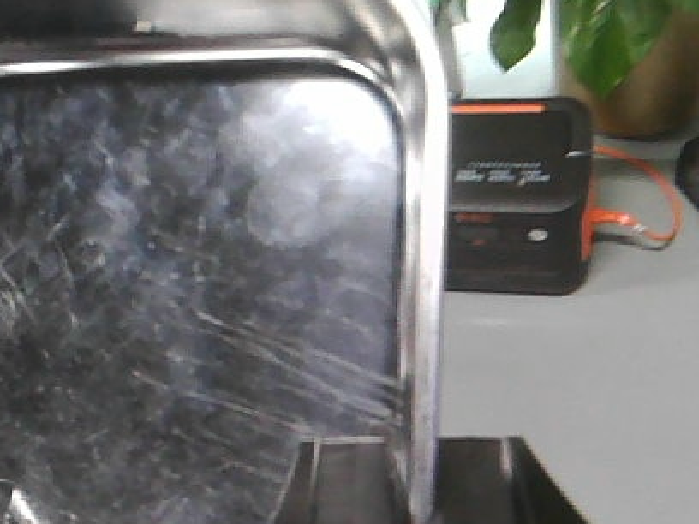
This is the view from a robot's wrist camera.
Operator: Give the depth of point x=227, y=247 relative to the camera. Measure in millimetres.
Robot: 184 mm.
Operator: If you measured straight from point x=321, y=244 to point x=615, y=262 with a ruler, what would you get, in millimetres?
Robot: 1274 mm.
Operator: Could you check which is nearer to the camera, point x=77, y=113 or point x=531, y=482?
Robot: Point x=531, y=482.
Operator: If you stretched a string from point x=77, y=458 straight to point x=669, y=447, how long would it be, in millimetres?
Robot: 1127 mm.
Operator: What depth would a depth sensor at the camera report for point x=77, y=458, in millimetres?
Robot: 185 mm.
